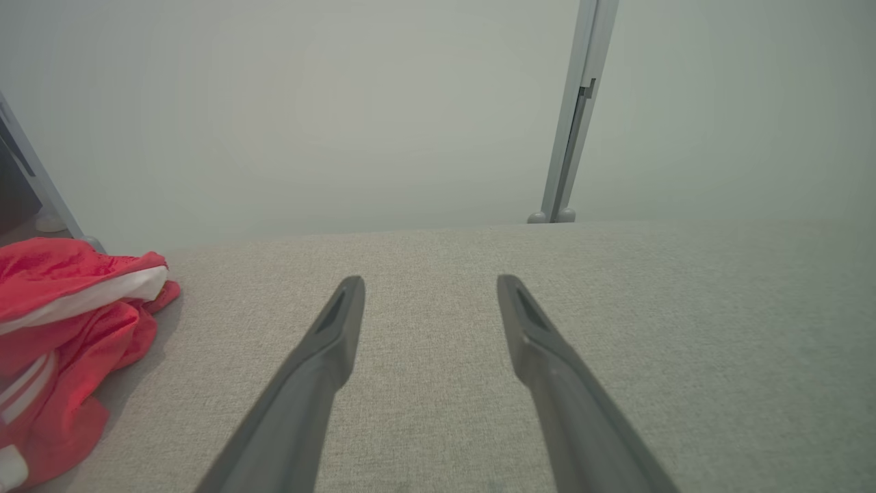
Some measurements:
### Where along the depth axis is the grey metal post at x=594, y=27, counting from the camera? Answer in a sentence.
The camera sees the grey metal post at x=594, y=27 at a depth of 0.565 m.

